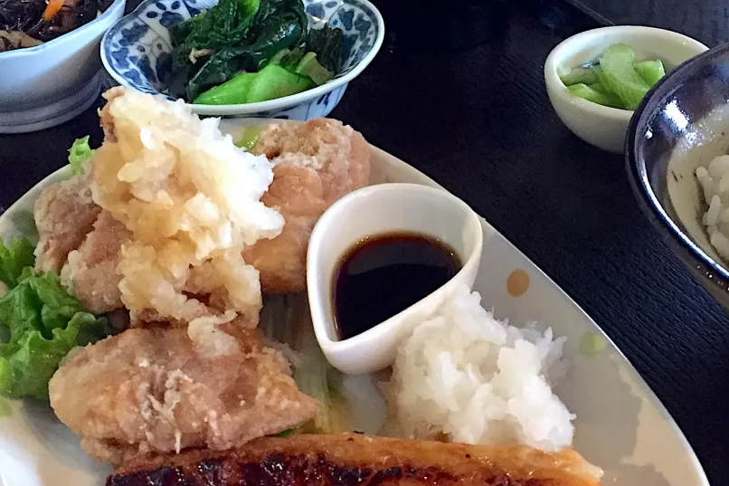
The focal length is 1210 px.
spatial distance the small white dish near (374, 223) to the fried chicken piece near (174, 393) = 9.4 centimeters.
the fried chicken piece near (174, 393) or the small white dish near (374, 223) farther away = The small white dish.
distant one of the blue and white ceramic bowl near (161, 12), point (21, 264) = The blue and white ceramic bowl near (161, 12).
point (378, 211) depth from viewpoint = 40.7 centimeters.
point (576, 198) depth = 44.0 centimeters.
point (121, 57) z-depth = 46.0 centimeters.
